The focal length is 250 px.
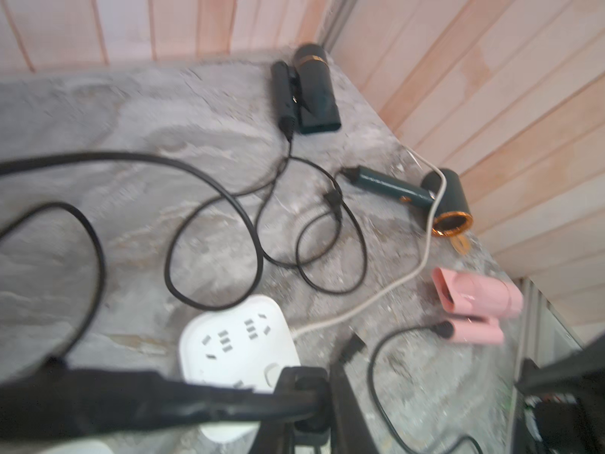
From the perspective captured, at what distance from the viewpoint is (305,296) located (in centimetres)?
31.0

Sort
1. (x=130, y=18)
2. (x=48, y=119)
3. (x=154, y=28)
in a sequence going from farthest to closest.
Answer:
(x=154, y=28)
(x=130, y=18)
(x=48, y=119)

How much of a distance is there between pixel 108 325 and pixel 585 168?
74.5 cm

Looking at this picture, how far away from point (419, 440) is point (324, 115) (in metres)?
0.43

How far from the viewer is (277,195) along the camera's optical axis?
357 mm

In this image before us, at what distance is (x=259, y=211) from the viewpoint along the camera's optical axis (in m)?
0.33

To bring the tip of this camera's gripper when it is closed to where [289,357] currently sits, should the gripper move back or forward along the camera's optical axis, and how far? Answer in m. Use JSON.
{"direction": "forward", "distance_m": 0.146}

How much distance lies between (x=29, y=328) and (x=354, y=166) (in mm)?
438

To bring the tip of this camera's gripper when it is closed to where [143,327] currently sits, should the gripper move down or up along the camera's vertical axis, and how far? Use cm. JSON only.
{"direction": "down", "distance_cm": 3.1}

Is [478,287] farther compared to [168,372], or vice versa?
[478,287]

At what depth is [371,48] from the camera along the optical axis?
1.885ft

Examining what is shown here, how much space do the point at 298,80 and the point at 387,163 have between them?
0.23 metres

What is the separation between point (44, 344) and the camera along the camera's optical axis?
0.654ft

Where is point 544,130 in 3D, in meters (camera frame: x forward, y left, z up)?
(0.463, -0.456, 0.170)

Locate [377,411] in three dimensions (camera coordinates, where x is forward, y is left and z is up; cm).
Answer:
(28.7, -8.8, -20.0)

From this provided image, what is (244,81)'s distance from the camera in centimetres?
42.8

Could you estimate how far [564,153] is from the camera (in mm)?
459

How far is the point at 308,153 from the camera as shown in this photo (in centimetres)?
42.4

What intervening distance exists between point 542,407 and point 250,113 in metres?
0.62

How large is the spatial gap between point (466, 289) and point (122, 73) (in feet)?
1.80

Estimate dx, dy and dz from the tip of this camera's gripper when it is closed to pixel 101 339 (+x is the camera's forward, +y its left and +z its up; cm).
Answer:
(12.0, 16.9, -3.4)

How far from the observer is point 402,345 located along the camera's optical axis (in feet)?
1.12

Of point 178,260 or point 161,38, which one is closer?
point 178,260

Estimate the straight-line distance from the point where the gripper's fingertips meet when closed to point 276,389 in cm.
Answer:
1.9

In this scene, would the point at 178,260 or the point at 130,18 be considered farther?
the point at 130,18

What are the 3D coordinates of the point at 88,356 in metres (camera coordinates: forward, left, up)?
(0.206, 0.169, -0.096)

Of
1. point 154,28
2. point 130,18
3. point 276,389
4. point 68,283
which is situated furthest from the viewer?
point 154,28
